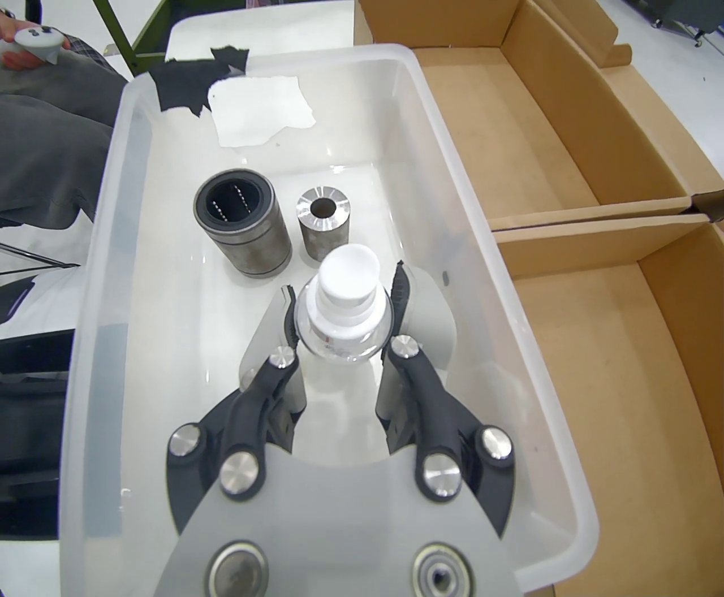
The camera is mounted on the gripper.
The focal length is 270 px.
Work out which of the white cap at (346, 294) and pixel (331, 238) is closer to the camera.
white cap at (346, 294)
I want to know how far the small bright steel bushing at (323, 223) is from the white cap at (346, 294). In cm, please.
11.7
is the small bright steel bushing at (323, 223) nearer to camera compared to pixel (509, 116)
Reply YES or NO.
YES.
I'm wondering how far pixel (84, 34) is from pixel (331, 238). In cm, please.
243.6
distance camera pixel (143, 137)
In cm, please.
17.4
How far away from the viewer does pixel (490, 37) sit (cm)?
33.0
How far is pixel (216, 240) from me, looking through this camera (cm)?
16.8
